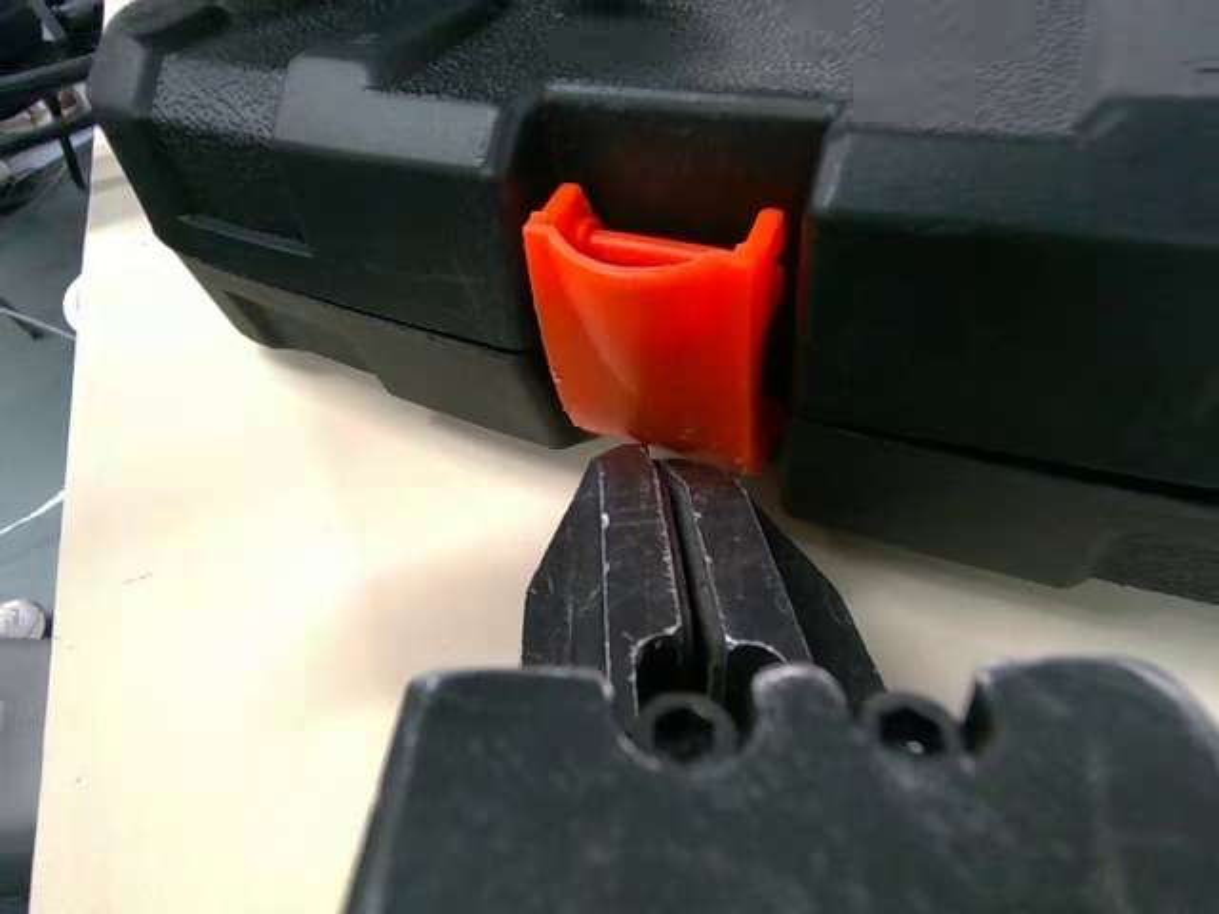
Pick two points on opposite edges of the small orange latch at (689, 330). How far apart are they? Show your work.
Real span ≈ 2.7 cm
Edges: (535, 313), (776, 341)
Span in pixels = sqrt((776 - 535)^2 + (341 - 313)^2) = 243 px
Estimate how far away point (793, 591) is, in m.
0.068
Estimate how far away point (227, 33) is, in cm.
10.5
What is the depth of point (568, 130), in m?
0.079
